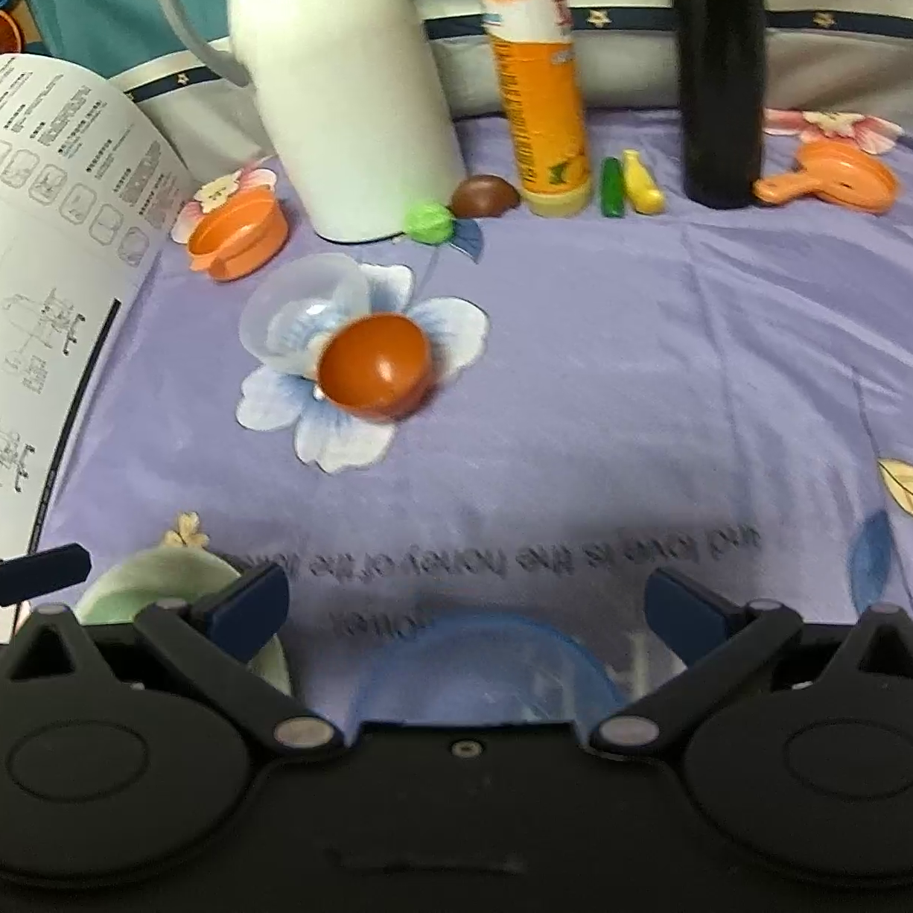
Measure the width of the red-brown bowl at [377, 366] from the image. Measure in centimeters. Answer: 6.4 cm
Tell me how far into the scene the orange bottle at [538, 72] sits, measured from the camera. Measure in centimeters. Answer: 28.6 cm
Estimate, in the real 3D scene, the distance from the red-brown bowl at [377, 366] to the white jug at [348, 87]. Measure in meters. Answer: 0.198 m
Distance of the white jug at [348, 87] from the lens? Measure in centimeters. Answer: 31.6 cm
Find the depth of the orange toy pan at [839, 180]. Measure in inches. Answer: 13.4 in
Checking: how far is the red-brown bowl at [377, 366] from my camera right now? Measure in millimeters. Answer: 321 mm
